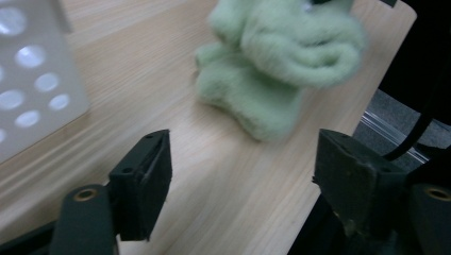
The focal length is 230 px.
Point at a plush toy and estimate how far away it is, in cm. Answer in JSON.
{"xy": [288, 49], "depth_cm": 11.5}
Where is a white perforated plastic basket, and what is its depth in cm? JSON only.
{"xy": [43, 95], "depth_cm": 10.3}
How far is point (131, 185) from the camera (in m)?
0.064
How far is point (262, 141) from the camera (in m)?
0.156
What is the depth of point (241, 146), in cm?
15.1
